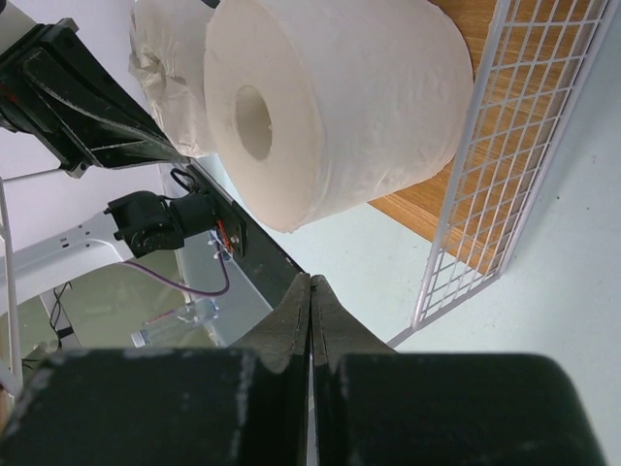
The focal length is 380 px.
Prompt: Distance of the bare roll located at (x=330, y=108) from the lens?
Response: 5.8 inches

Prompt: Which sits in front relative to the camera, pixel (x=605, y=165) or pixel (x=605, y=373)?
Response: pixel (x=605, y=165)

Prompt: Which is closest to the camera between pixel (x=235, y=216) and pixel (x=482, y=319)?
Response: pixel (x=482, y=319)

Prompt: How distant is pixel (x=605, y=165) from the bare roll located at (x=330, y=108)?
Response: 5.0 inches

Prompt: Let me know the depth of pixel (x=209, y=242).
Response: 28.3 inches

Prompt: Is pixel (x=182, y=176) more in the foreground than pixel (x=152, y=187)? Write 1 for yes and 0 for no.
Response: 1

